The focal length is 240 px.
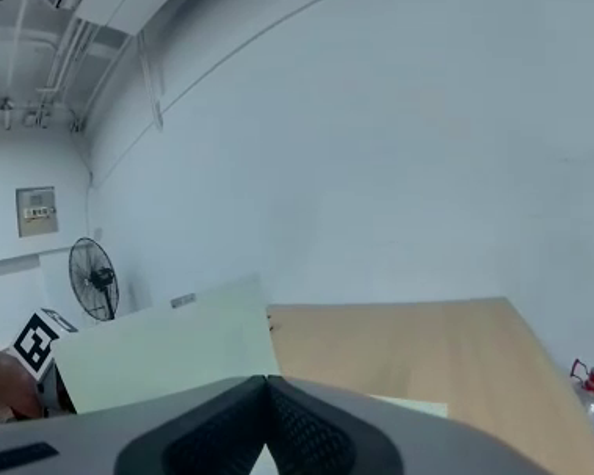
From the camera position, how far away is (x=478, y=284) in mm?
714

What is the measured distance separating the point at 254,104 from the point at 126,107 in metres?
1.572

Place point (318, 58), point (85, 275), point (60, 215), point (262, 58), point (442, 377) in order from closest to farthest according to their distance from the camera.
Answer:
point (442, 377) < point (318, 58) < point (262, 58) < point (85, 275) < point (60, 215)

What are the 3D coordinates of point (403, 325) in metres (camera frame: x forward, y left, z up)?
(0.658, -0.324, -0.256)

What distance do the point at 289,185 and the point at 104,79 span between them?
2403 millimetres

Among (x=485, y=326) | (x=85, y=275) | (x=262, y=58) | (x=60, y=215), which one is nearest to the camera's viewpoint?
(x=485, y=326)

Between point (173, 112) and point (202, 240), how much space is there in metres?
0.923

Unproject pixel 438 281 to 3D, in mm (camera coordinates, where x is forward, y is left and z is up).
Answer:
(783, -506, -147)

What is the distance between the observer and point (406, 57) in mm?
753

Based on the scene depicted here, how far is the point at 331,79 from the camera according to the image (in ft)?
2.955

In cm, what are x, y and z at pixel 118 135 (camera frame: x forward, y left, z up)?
(181.6, 165.6, 101.5)

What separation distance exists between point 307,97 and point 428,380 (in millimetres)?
1061

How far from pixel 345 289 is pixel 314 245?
225 millimetres

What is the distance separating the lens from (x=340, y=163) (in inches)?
36.37

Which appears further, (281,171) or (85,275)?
(85,275)

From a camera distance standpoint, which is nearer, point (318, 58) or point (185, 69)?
point (318, 58)

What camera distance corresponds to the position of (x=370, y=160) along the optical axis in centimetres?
86.8

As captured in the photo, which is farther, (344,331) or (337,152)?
(337,152)

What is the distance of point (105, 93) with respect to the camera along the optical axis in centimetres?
186.9

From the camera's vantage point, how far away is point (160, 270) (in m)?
1.636

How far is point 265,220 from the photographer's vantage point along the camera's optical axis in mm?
1118

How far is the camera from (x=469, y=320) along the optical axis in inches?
23.01

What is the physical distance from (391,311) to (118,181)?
2.442 meters
